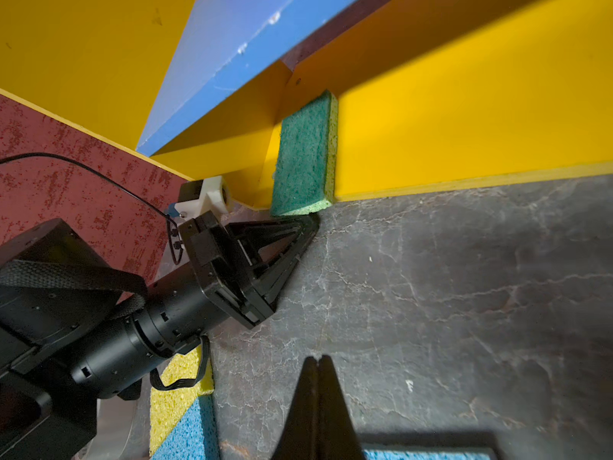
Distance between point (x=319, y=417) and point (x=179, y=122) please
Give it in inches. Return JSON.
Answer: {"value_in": 6.9}
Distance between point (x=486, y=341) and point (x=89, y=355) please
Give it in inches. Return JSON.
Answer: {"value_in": 10.0}
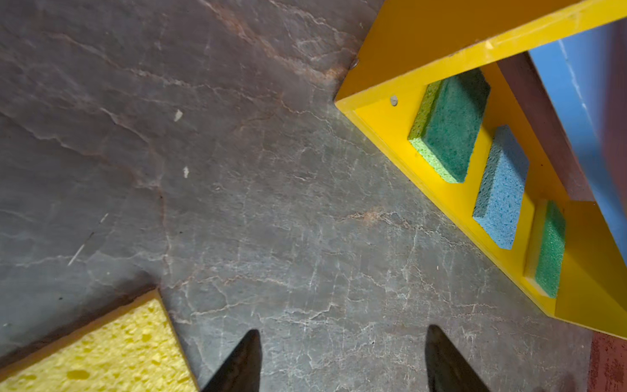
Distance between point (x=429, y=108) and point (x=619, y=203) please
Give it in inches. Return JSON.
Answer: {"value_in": 5.7}
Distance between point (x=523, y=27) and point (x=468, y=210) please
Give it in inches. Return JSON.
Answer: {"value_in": 8.9}
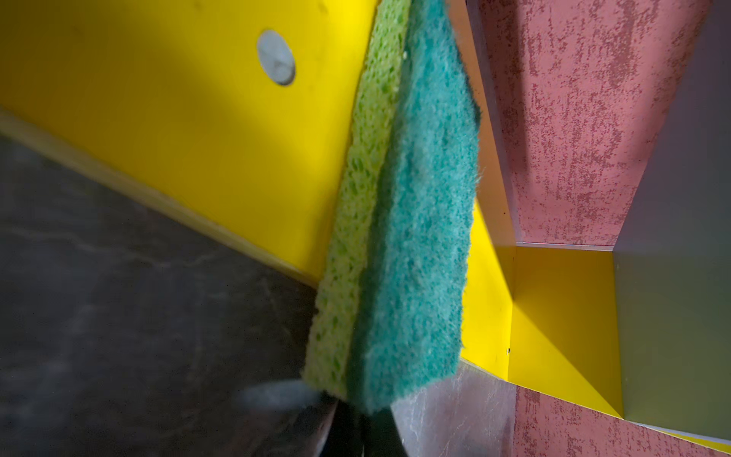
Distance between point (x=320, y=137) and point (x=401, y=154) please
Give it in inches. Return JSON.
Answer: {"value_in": 0.9}
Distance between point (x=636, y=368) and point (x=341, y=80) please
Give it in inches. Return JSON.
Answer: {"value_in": 16.0}
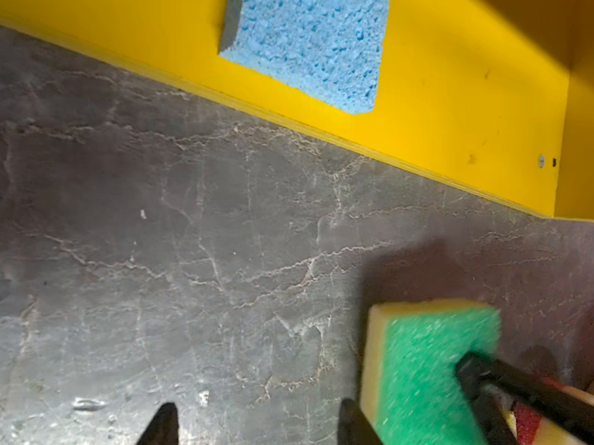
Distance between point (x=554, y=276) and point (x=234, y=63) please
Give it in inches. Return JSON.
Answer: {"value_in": 13.4}
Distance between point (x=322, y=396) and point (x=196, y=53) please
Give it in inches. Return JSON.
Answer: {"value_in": 6.7}
